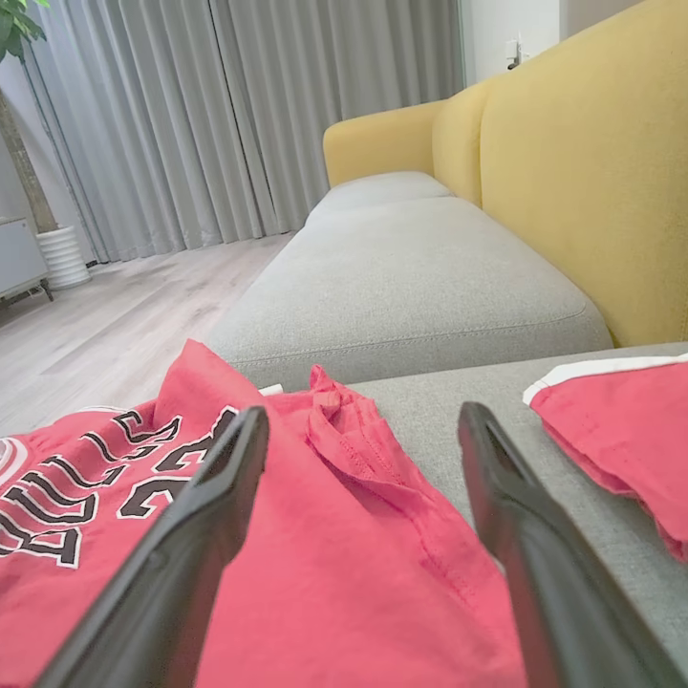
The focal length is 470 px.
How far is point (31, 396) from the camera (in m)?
1.49
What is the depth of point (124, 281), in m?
2.91
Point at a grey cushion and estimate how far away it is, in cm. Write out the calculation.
Pixel: (405, 290)
Edges: (229, 311), (554, 268)
Size in pixels = √((554 - 229)² + (311 - 268)²) = 328 px
Real size ≈ 48.7 cm
Distance from the camera = focal length · real size / size in pixels = 470 · 48.7 / 328 = 69.8 cm
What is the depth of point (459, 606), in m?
0.18
